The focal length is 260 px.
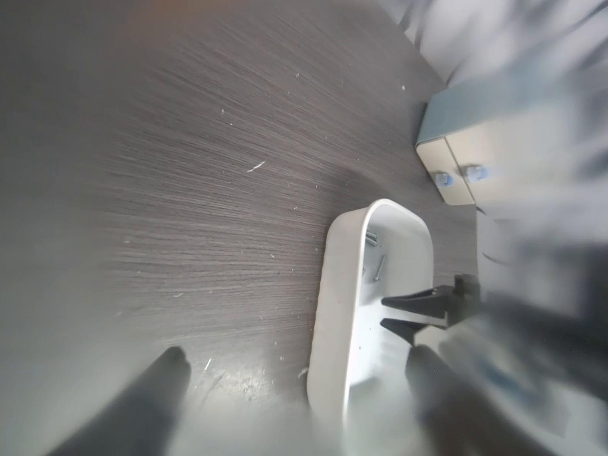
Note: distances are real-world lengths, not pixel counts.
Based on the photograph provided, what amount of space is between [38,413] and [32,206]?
11.6 centimetres

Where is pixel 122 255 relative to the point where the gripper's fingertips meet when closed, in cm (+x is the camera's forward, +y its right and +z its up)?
(7.9, -12.4, 3.0)

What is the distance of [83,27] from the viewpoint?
16.4cm

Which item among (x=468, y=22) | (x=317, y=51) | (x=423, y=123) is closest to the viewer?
(x=317, y=51)

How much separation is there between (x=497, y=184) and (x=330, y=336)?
15.94 inches

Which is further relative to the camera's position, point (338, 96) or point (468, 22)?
point (468, 22)

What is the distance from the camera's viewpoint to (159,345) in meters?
0.19

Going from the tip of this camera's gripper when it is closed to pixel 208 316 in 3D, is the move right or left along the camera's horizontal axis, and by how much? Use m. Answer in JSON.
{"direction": "left", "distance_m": 0.077}

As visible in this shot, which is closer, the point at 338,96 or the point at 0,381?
the point at 0,381

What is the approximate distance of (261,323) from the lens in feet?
0.81

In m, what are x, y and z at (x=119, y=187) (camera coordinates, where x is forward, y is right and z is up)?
(0.175, -0.133, 0.028)

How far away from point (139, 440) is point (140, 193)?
6.12 inches

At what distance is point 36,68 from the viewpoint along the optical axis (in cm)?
14.8

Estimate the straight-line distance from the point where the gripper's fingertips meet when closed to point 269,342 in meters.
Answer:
0.17

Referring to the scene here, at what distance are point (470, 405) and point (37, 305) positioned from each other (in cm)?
21.8

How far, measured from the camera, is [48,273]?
0.15 m

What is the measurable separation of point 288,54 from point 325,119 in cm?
8.0

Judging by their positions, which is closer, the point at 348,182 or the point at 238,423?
the point at 238,423

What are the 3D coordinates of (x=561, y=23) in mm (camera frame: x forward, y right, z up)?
(519, 503, 376)

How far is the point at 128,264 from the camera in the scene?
0.18 m

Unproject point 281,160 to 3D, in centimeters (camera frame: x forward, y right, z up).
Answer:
(27.3, -2.5, 6.9)

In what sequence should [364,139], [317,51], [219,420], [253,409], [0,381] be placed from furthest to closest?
[364,139] → [317,51] → [253,409] → [219,420] → [0,381]

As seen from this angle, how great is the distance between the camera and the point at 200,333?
20.9 cm

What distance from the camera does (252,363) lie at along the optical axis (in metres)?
0.24

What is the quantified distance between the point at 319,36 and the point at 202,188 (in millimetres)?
247

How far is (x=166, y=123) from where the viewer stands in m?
0.20

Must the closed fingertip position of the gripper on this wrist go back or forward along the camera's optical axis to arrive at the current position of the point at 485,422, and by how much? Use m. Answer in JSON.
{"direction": "back", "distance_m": 0.032}
